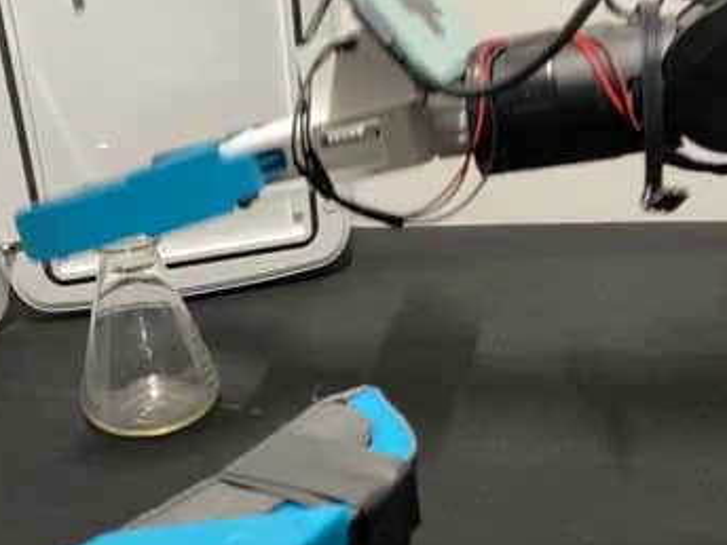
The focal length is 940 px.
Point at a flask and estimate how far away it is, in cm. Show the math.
Location: (144, 355)
Opposite edges: (87, 340), (203, 340)
Apparent span = 203 - 87 = 116 px
Physical span: about 6.6 cm
Depth = focal length * physical span / apparent span = 940 * 6.6 / 116 = 53.5 cm
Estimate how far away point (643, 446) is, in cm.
45.8
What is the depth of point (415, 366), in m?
0.569
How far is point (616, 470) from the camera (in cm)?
44.1
